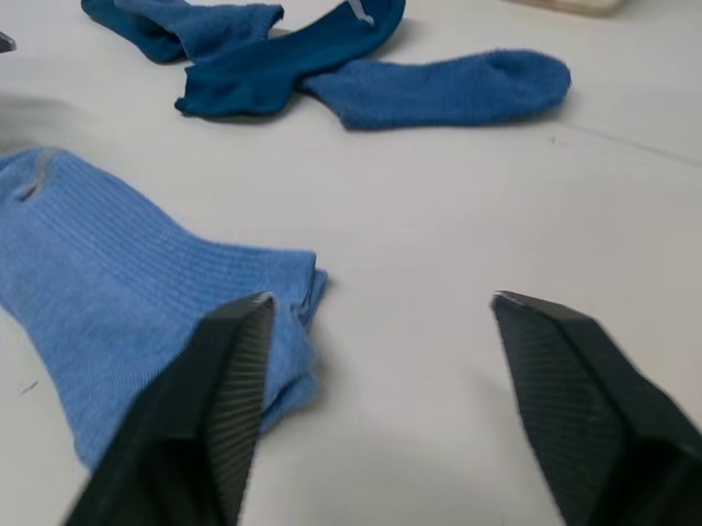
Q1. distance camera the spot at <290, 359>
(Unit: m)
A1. 0.142 m

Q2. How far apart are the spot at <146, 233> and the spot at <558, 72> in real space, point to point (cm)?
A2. 25.7 cm

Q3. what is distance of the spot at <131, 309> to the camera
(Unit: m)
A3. 0.167 m

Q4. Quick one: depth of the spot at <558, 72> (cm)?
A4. 26.4 cm

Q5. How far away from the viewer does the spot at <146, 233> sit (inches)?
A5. 7.6 in

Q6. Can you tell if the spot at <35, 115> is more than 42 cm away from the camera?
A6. No

